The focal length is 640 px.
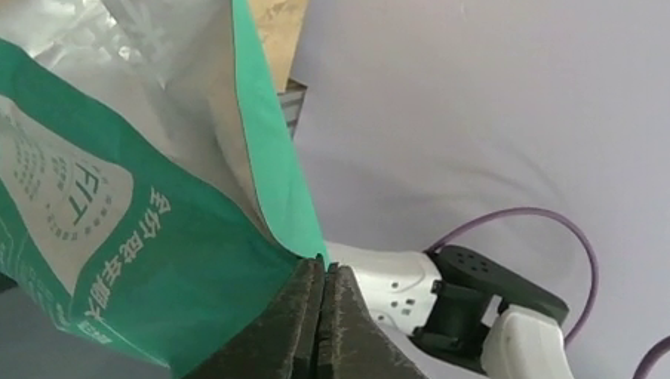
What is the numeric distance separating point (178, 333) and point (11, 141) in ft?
0.282

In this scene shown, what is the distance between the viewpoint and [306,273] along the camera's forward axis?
0.134 meters

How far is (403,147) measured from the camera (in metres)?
0.744

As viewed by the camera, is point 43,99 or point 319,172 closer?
point 43,99

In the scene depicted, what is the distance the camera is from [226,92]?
0.166 meters

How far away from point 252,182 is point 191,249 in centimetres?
3.2

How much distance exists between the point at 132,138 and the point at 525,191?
56.6 centimetres

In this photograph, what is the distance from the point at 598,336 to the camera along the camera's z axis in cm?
67.3

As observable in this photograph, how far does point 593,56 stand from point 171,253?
53.8 cm

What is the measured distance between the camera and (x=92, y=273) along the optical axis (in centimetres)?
20.0

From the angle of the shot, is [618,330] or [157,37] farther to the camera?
[618,330]

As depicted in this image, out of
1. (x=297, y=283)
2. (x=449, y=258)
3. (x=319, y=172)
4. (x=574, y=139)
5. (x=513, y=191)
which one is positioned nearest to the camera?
(x=297, y=283)

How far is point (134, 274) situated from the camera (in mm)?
189

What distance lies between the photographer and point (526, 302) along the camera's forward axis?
0.566 meters

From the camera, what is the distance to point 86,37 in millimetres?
184

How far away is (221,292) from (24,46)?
0.091 m

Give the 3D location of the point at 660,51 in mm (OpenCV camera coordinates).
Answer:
(300, -128, 568)

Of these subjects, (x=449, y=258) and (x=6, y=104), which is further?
(x=449, y=258)

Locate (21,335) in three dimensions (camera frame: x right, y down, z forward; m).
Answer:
(-0.284, 0.132, 0.590)

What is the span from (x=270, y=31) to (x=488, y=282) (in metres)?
0.356

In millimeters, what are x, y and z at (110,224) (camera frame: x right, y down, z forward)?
(-66, 10, 190)

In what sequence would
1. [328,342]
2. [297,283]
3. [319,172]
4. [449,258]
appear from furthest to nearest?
1. [319,172]
2. [449,258]
3. [297,283]
4. [328,342]

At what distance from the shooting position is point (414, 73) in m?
0.712
